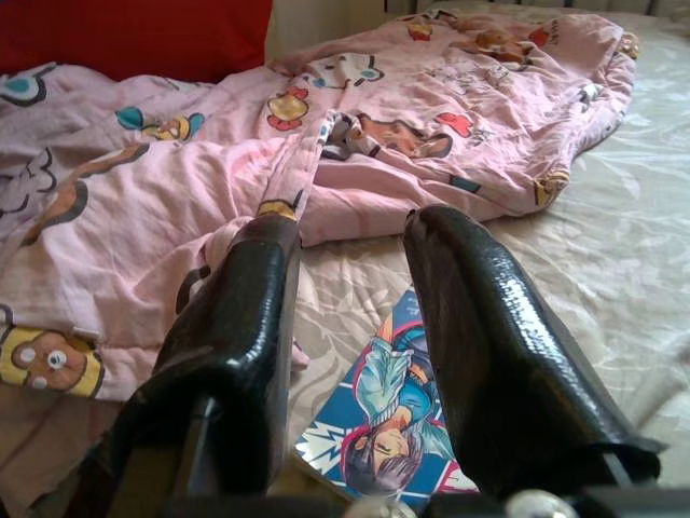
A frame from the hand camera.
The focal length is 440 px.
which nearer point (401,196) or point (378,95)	point (401,196)
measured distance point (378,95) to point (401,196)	0.343m
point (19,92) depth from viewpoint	0.532m
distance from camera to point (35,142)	0.507m
